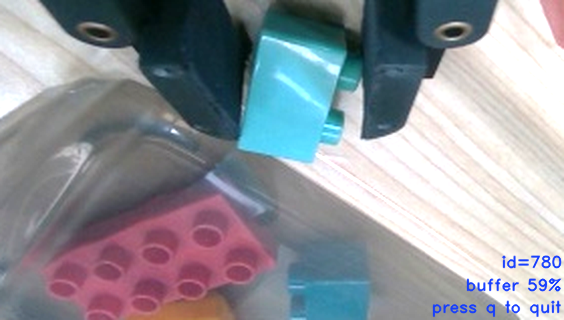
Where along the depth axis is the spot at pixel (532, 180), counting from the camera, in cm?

~12.8 centimeters

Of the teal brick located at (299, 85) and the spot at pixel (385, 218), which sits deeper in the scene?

The spot at pixel (385, 218)

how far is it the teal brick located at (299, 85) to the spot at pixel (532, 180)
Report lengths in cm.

~8.5 centimeters

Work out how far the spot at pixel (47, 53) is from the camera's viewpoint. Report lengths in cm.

~11.5 centimeters

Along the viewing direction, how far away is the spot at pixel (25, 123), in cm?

~10.8 centimeters

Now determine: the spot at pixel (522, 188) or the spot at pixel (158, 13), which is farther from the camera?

The spot at pixel (522, 188)

